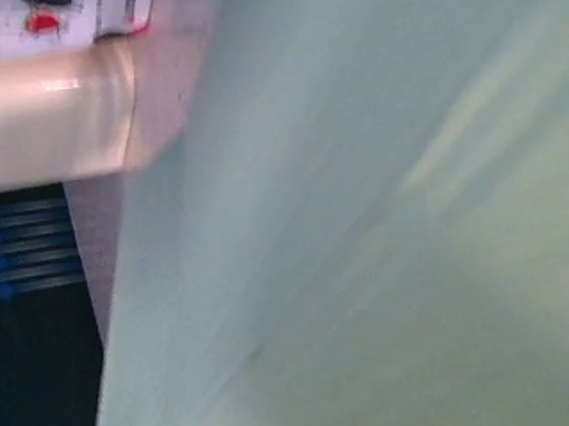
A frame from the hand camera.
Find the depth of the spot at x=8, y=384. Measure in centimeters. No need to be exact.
About 76 centimeters
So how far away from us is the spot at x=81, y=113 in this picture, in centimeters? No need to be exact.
About 43 centimeters
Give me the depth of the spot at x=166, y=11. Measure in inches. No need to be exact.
About 14 inches
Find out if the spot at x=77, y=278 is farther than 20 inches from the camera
Yes
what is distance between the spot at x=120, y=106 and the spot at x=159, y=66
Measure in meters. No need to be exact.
About 0.07 meters
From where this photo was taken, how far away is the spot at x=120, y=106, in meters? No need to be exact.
About 0.44 meters
